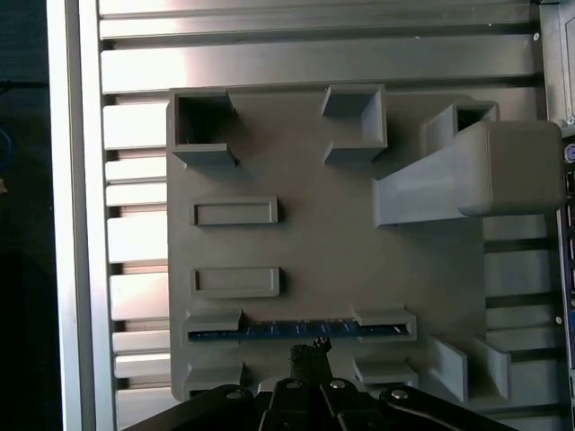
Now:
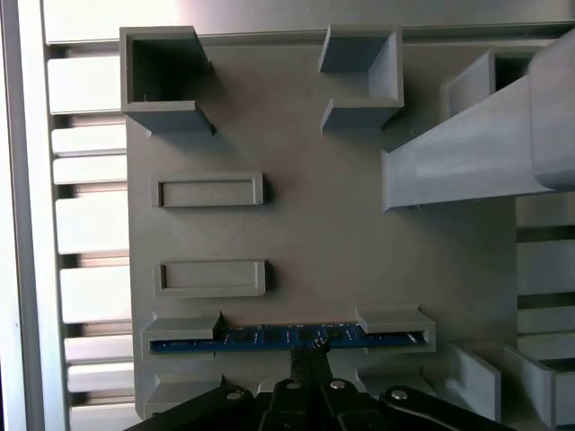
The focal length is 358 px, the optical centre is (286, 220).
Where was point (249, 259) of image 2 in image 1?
[266, 267]
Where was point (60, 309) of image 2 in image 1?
[110, 308]
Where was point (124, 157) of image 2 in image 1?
[164, 184]
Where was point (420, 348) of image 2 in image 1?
[403, 338]
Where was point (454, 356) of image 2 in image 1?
[433, 346]
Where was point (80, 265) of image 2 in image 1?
[124, 272]
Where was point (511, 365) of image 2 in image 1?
[479, 352]
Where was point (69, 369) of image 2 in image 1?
[116, 358]
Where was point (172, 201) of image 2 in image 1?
[204, 220]
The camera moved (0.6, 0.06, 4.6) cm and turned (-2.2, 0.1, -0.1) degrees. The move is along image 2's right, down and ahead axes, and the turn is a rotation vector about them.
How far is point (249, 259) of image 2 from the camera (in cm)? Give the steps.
In image 1: (266, 267)
Lens distortion: small
Without the rotation = (266, 267) rotated by (2.2, -0.1, 0.1) degrees = (265, 253)
Parallax in x = 265 - 249 = 16 px
Pixels from centre = 265 - 286 = -21 px
Depth = (focal length * move right - pixels from centre * move ahead) / parallax = (358 * 0.6 - (-21) * 4.6) / 16 = (214.8 - (-96.6)) / 16 = 311.4 / 16 = 19.5 cm
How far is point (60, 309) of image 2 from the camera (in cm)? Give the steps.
In image 1: (110, 308)
Lens distortion: small
Without the rotation = (110, 308) rotated by (2.2, -0.1, 0.1) degrees = (111, 293)
Parallax in x = 111 - 60 = 51 px
Pixels from centre = 111 - 286 = -175 px
Depth = (focal length * move right - pixels from centre * move ahead) / parallax = (358 * 0.6 - (-175) * 4.6) / 51 = (214.8 - (-805)) / 51 = 1019.8 / 51 = 20.0 cm
